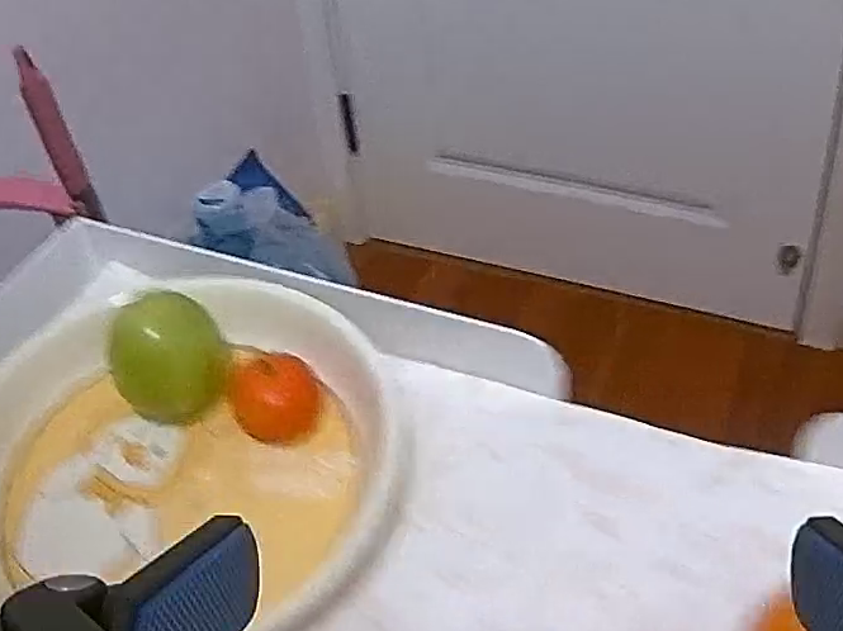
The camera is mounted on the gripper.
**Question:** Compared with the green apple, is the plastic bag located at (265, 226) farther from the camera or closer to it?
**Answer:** farther

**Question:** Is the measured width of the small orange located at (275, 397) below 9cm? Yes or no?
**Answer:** yes

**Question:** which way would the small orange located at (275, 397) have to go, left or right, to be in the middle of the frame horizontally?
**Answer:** right

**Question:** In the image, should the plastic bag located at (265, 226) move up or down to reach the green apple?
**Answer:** down

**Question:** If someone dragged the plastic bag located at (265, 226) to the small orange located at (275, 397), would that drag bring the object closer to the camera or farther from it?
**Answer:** closer

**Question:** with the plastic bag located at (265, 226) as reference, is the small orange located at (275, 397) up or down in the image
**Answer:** down

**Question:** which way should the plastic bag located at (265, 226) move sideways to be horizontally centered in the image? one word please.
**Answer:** right

